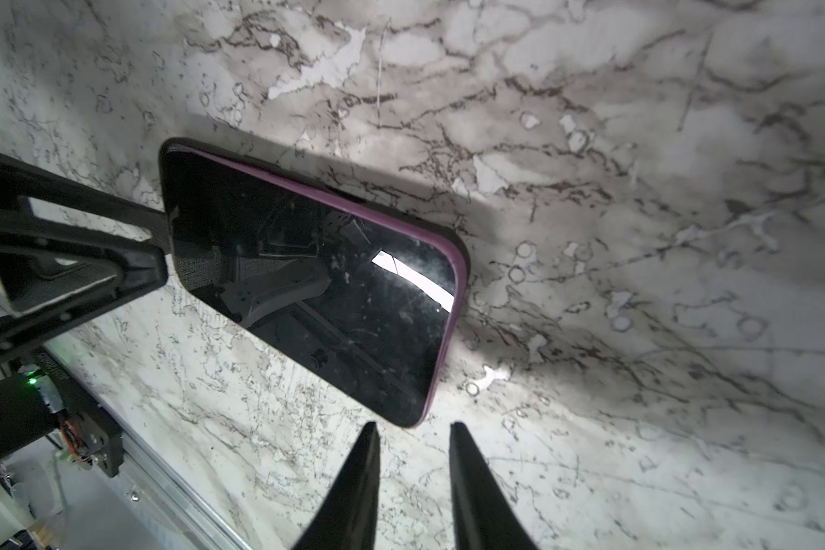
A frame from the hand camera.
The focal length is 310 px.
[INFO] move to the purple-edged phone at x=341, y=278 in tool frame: 27 millimeters to the left, 31 millimeters up and 41 millimeters forward
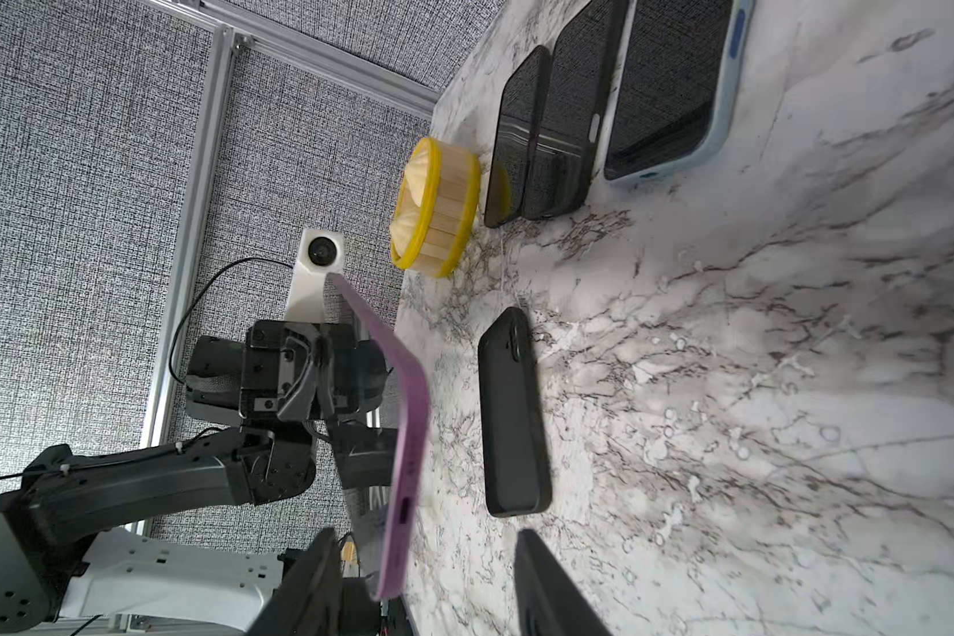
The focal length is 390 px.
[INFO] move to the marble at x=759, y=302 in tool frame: 139 millimeters to the right, 26 millimeters up and 84 millimeters forward
